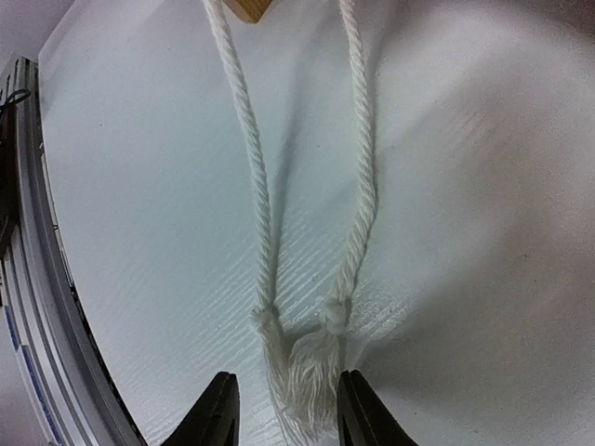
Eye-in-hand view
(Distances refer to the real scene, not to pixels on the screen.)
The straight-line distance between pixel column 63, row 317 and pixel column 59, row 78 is 23.5 cm.
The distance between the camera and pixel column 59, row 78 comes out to 24.0 cm.
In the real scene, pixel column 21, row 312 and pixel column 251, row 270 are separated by 22.0 cm, point to point.
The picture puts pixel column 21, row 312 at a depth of 18.7 cm.
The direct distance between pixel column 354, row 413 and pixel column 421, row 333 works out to 3.5 cm.
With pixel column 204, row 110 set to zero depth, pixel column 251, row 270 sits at -2.2 cm.
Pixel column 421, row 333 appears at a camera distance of 9.2 cm.
